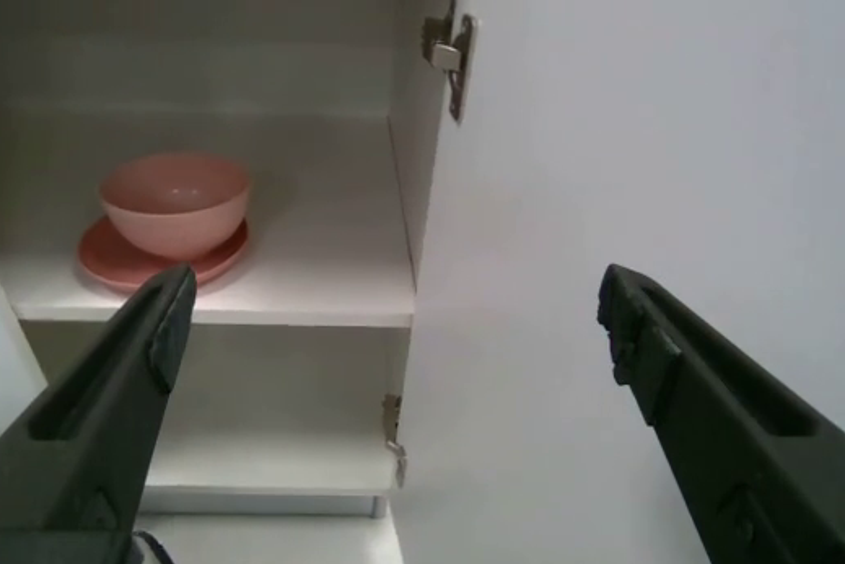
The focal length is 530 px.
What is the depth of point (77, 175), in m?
0.625
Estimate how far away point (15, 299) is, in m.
0.481
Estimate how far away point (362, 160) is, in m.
0.652
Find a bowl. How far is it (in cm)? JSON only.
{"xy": [176, 194], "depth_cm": 55.7}
